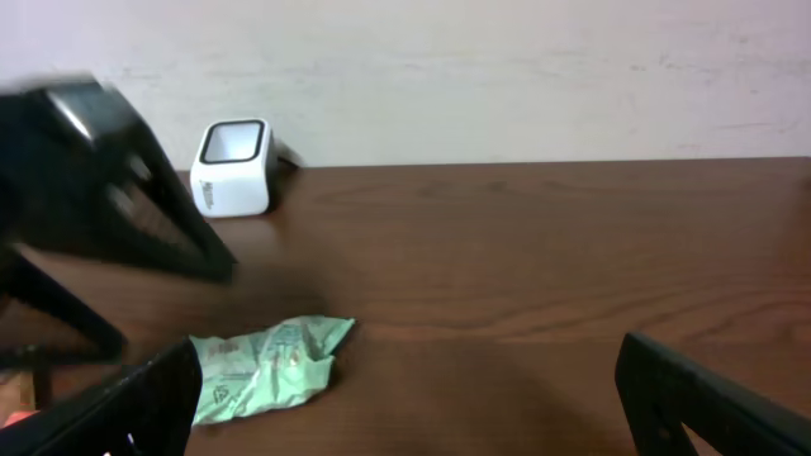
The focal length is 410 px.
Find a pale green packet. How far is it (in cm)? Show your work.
Location: (266, 367)
Edge pixels: (266, 331), (280, 408)
Apparent size = sqrt((280 - 266)^2 + (408 - 331)^2) = 78 px
Physical size: about 5.4 cm
Distance = focal length * physical size / apparent size = 410 * 5.4 / 78 = 28.4 cm
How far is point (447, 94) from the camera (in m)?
0.537
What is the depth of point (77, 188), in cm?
12.5
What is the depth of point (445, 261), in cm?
39.2
